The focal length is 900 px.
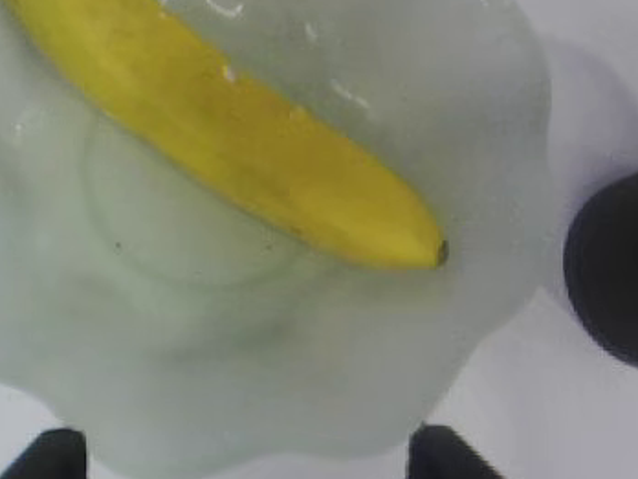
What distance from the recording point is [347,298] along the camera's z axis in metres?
0.32

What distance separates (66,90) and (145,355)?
9.7 centimetres

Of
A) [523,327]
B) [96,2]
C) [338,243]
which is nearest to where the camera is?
[96,2]

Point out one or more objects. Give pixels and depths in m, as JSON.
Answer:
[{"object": "pale green plate", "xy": [13, 305], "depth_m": 0.295}, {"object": "banana", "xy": [197, 101], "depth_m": 0.296}]

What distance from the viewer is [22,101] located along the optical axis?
305 millimetres

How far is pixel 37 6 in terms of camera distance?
0.888ft

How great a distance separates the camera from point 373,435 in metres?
0.29

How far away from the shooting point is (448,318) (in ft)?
0.96

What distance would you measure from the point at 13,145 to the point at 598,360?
0.756 feet

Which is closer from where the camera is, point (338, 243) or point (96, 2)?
point (96, 2)

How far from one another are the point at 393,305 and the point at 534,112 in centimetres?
7.8

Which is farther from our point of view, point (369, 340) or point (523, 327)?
point (523, 327)

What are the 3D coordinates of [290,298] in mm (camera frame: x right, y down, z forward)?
(-10, 21, 325)

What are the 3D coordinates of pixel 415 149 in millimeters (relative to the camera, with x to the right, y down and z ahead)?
(34, -32, 330)

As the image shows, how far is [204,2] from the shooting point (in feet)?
1.08

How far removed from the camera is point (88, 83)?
29.0 cm

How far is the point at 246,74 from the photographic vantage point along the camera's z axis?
1.020 ft

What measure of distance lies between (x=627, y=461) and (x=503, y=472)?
0.05 m
